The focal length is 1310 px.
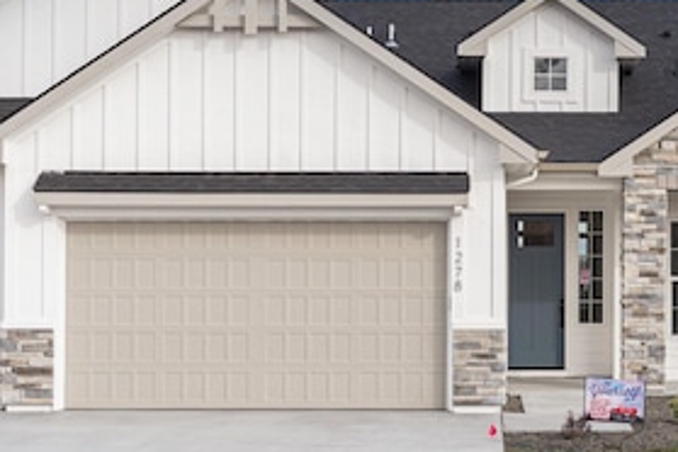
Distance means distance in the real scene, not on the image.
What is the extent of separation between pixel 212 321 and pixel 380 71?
3.70 metres

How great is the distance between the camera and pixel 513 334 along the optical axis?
1942 cm

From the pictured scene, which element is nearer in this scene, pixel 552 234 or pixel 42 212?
pixel 42 212

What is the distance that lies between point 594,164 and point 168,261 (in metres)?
5.92

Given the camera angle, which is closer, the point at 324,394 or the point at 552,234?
the point at 324,394

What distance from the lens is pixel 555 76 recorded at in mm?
20090

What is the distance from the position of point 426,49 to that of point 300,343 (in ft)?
25.8

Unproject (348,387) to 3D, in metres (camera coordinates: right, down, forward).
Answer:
(0.13, 1.97, 16.23)

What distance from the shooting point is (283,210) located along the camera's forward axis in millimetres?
15865

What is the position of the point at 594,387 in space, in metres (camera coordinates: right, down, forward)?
(2.77, 1.75, 14.25)

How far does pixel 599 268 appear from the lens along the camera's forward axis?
1932cm

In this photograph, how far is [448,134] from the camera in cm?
1608

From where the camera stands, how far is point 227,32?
53.1 feet

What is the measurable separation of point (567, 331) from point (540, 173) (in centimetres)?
269

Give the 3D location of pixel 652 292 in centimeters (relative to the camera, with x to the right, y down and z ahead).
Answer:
(427, 91, 1777)

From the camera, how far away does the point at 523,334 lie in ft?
63.6

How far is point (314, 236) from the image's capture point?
16.2 m

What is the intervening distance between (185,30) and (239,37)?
67 centimetres

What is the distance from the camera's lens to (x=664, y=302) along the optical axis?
58.5ft

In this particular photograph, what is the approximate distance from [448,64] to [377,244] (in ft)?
21.4
